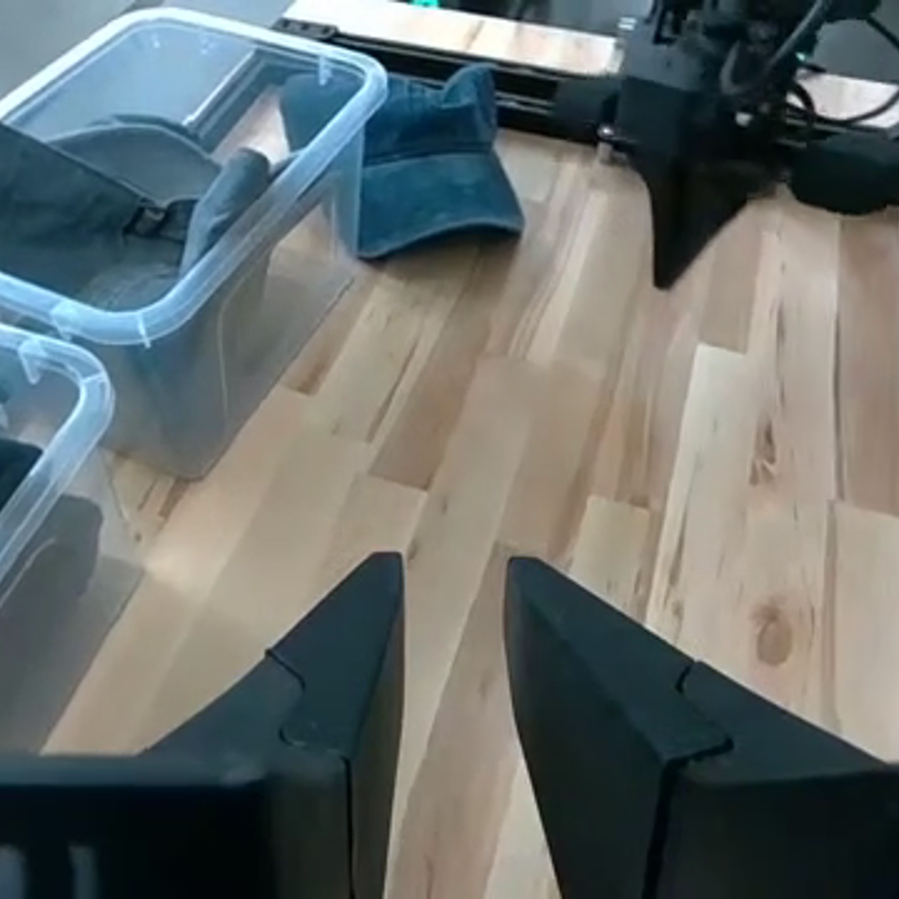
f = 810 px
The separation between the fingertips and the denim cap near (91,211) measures 43.3 centimeters.
